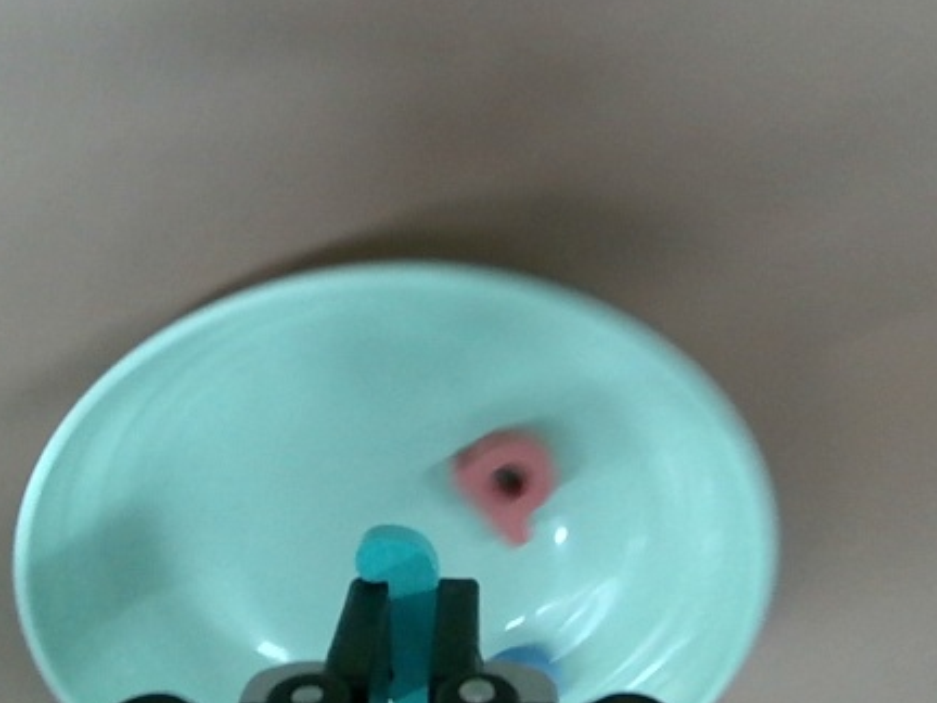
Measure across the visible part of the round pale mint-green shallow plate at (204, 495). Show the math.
Physical span ~ 18.1 cm
Edge pixels: (26, 493), (768, 487)
Apparent span = sqrt((768 - 26)**2 + (493 - 487)**2) = 742 px
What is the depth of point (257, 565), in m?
0.24
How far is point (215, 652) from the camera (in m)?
0.25
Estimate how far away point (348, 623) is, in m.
0.14
